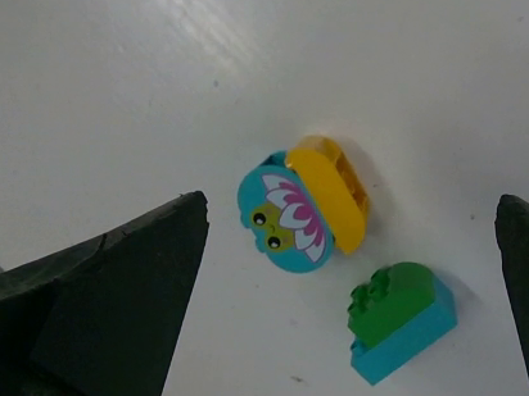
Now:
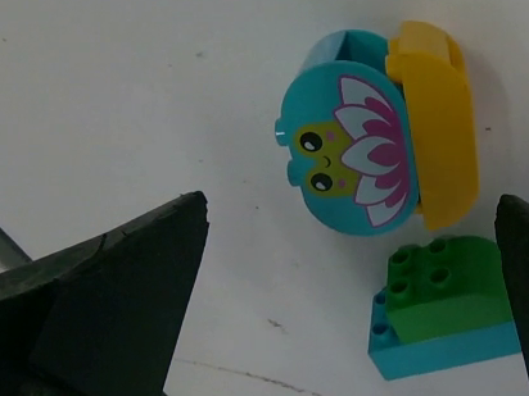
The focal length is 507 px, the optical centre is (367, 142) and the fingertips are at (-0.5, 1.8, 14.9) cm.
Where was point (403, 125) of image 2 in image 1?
[305, 192]
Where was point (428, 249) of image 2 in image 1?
[369, 278]
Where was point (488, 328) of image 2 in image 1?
[421, 313]
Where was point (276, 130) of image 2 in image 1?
[241, 220]
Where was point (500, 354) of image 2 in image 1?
[443, 331]
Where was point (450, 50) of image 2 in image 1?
[324, 145]
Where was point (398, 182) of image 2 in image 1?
[316, 228]
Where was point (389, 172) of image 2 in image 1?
[309, 223]
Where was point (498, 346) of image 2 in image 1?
[438, 325]
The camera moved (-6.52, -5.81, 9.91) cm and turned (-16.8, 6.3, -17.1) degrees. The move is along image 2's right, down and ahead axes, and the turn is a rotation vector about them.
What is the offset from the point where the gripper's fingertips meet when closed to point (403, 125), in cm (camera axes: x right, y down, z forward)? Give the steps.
In image 1: (305, 192)
Lens distortion: small
Without the rotation = (305, 192) rotated by (16.8, -6.3, 17.1) degrees = (256, 13)
Disparity in x = 256 - 403 = -147 px
Pixels from centre = 256 - 367 = -111 px
Depth = (focal length · move right - pixels from centre · move ahead) / disparity = (507 · (-6.52) - (-111) · 9.91) / (-147) = (-3305.64 - (-1100.01)) / (-147) = -2205.63 / (-147) = 15.0 cm
Right of the camera = (x - centre x) · depth / focal length = (403 - 367) · 15.0 / 507 = 1.1 cm
Down from the camera = (y - centre y) · depth / focal length = (125 - 142) · 15.0 / 507 = -0.5 cm
From the fingertips = (right, down, depth) - fingertips = (1.1, -0.5, 15.0) - (-0.5, 1.8, 14.9) = (1.6, -2.3, 0.1) cm
Would closing now pinch that exact spot? no
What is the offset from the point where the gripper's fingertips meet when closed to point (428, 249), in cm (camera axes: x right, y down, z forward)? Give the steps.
In image 1: (369, 278)
Lens distortion: small
Without the rotation = (369, 278) rotated by (16.8, -6.3, 17.1) degrees = (297, 115)
Disparity in y = 115 - 249 = -134 px
Pixels from centre = 115 - 142 = -27 px
Depth = (focal length · move down - pixels from centre · move ahead) / disparity = (507 · (-5.81) - (-27) · 9.91) / (-134) = (-2945.67 - (-267.57)) / (-134) = -2678.1 / (-134) = 20.0 cm
Right of the camera = (x - centre x) · depth / focal length = (428 - 367) · 20.0 / 507 = 2.4 cm
Down from the camera = (y - centre y) · depth / focal length = (249 - 142) · 20.0 / 507 = 4.2 cm
From the fingertips = (right, down, depth) - fingertips = (2.4, 4.2, 20.0) - (-0.5, 1.8, 14.9) = (2.9, 2.4, 5.1) cm
Would closing now pinch that exact spot? no
